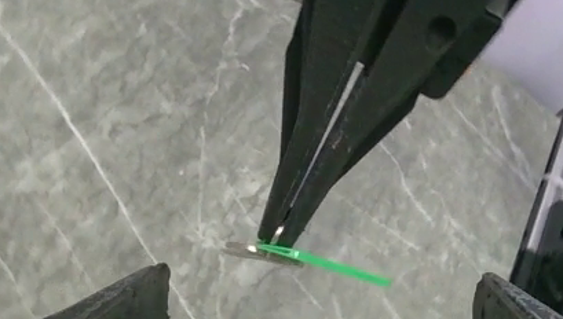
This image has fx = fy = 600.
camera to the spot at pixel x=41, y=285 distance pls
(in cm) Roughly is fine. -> About 33 centimeters.
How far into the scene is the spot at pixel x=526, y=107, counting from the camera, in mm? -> The camera is 643 millimeters from the spot at pixel x=526, y=107.
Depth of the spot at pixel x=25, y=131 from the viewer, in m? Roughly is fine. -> Estimated at 0.39 meters.
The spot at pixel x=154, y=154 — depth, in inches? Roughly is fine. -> Estimated at 16 inches.
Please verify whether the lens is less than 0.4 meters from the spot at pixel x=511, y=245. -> no
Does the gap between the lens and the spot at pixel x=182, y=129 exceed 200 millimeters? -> yes
